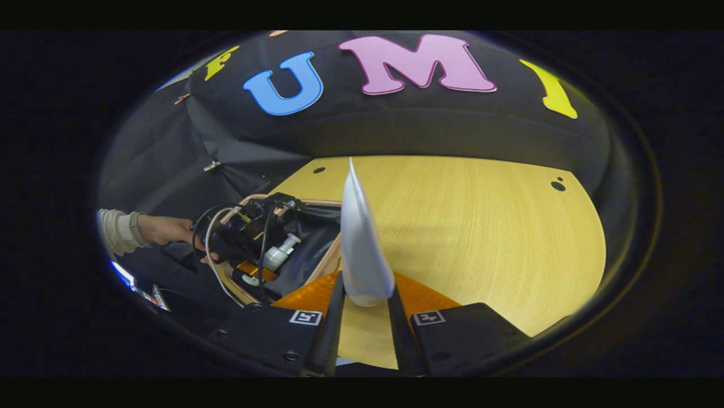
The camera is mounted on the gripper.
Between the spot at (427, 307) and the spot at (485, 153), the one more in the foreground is the spot at (427, 307).
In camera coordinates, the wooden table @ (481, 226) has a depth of 29.5 centimeters.
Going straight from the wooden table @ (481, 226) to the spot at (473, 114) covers 37.6 centimeters.
